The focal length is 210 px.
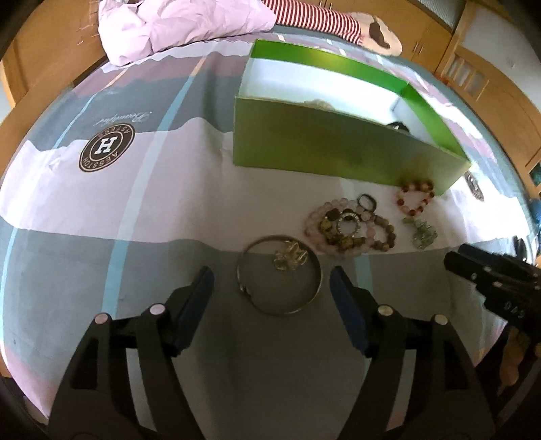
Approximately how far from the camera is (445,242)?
0.593ft

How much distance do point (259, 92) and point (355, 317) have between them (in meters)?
0.290

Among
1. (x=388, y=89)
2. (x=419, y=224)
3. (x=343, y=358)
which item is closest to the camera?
(x=343, y=358)

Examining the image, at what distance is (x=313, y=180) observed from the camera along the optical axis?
0.191 metres

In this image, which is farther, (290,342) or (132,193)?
(132,193)

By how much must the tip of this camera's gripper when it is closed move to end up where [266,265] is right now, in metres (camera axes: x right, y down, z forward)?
(-0.002, 0.002, 0.016)

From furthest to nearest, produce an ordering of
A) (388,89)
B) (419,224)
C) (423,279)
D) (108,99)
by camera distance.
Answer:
(388,89) → (108,99) → (419,224) → (423,279)

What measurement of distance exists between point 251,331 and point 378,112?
0.367 metres

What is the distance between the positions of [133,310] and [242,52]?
0.496 metres

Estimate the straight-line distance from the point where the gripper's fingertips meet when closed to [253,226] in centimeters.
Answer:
4.1

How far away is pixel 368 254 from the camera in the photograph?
0.532 ft

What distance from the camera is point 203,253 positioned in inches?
5.42

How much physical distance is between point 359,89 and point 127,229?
379 mm

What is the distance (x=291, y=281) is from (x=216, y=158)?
126 mm

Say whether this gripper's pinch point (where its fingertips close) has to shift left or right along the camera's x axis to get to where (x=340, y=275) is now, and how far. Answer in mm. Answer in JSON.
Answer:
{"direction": "right", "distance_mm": 37}

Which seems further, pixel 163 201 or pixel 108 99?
pixel 108 99

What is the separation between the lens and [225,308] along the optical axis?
127 millimetres

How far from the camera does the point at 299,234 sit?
0.532 feet

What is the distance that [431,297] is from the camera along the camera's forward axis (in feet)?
0.480

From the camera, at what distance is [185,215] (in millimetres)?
146

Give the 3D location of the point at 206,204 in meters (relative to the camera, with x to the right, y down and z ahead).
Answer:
(-0.050, -0.008, 0.157)

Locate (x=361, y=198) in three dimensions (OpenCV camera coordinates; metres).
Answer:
(0.090, -0.016, 0.190)

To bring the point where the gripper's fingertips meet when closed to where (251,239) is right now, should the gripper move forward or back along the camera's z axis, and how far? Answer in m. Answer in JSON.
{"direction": "forward", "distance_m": 0.024}

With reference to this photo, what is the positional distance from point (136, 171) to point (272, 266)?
0.510 feet

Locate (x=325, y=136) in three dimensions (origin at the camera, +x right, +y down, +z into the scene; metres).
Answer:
(0.044, -0.062, 0.153)

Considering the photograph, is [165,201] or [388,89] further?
[388,89]

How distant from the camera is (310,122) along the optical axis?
142 mm
